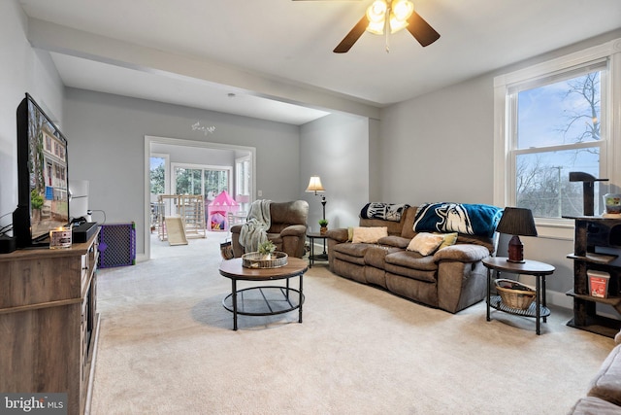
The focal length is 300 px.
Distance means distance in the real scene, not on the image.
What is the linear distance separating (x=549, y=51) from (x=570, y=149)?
1021 millimetres

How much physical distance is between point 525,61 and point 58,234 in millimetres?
4324

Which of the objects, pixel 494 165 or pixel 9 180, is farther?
pixel 494 165

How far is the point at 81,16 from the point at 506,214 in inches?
160

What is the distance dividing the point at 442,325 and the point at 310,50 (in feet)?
9.48

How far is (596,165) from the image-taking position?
112 inches

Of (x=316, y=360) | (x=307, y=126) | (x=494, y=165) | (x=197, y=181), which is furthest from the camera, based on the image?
(x=197, y=181)

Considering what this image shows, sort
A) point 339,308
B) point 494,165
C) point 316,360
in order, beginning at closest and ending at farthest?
point 316,360
point 339,308
point 494,165

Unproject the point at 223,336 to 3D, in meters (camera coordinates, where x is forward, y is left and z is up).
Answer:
(2.35, 0.68, -1.01)

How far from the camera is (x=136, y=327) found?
98.6 inches

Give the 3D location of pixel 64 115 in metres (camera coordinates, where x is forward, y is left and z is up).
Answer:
(4.32, 3.55, 1.33)

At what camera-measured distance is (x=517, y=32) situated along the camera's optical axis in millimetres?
2703

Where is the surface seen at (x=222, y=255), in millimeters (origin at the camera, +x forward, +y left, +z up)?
(4969, 1459, -790)

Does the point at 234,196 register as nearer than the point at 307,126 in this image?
No

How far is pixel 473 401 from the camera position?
1.60 metres

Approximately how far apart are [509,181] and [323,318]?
8.76 ft

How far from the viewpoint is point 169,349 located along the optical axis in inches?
84.6

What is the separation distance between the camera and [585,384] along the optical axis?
5.70ft

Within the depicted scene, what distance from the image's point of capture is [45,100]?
321 centimetres

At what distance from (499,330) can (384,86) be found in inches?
124

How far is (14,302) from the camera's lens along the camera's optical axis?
1.23 meters

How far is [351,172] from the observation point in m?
5.38
